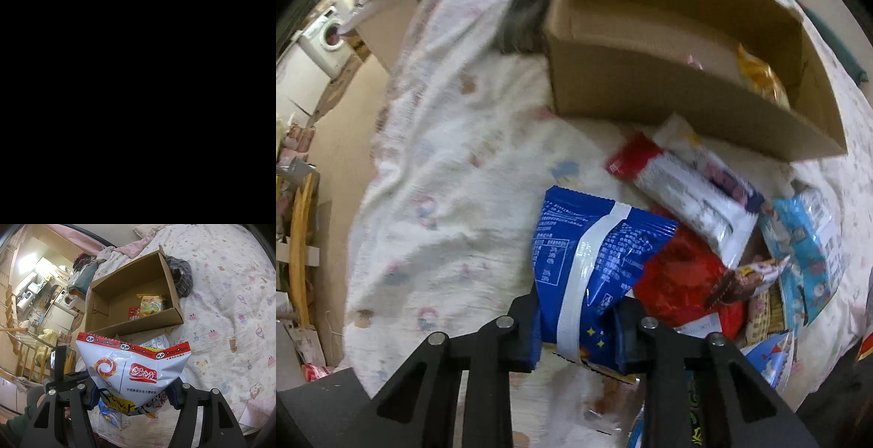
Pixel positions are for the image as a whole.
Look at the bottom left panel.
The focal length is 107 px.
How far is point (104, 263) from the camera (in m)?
0.617
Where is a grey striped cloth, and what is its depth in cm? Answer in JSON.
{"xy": [181, 275], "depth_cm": 23.0}
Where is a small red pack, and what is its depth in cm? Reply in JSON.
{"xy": [133, 312], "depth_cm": 34.0}
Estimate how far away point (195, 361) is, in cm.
17.9
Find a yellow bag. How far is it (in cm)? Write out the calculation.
Pixel: (151, 304)
Opposite edges: (140, 306), (163, 304)
Apparent size = sqrt((163 - 140)^2 + (306 - 304)^2) = 23 px
Real size: about 5.7 cm
Distance = focal length * real size / apparent size = 107 * 5.7 / 23 = 26.5 cm
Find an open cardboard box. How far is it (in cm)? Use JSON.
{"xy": [134, 325], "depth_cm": 24.9}
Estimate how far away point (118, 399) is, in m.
0.080
